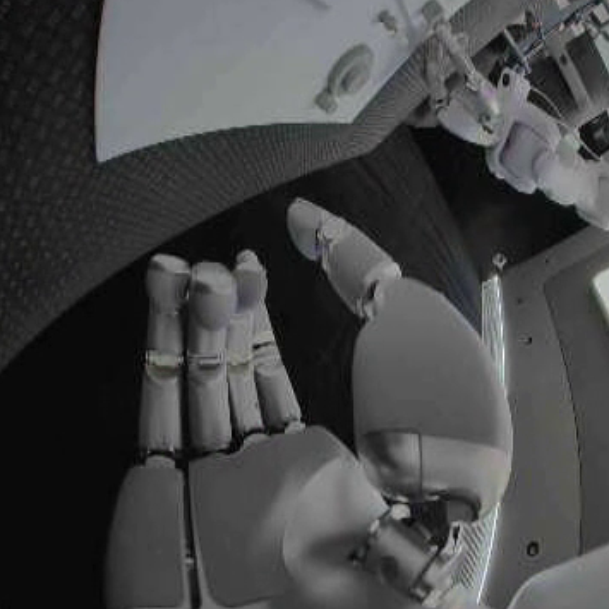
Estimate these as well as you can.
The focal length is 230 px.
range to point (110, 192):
12.8 centimetres.
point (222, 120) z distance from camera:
16.4 centimetres.
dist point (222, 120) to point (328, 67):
12.0 centimetres.
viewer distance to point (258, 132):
21.8 centimetres.
